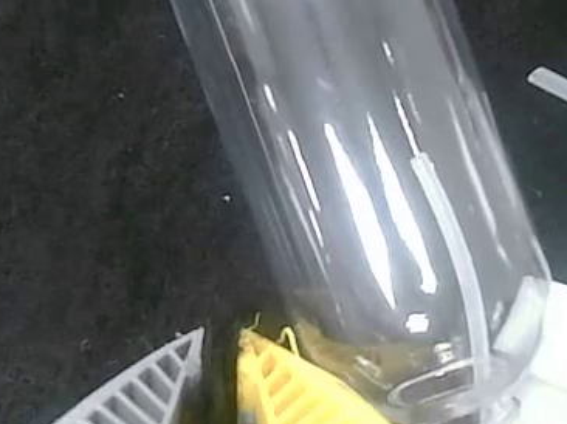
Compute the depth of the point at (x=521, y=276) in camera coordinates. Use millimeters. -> 124 mm
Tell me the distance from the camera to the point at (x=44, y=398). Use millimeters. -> 135 mm
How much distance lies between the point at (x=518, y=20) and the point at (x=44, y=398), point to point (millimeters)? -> 121 mm
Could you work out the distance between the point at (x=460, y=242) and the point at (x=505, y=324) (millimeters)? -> 17 mm
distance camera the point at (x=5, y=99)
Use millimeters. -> 139 mm
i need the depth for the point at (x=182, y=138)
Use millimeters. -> 141 mm
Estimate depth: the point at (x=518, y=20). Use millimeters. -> 146 mm
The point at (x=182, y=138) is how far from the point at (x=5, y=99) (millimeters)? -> 35 mm
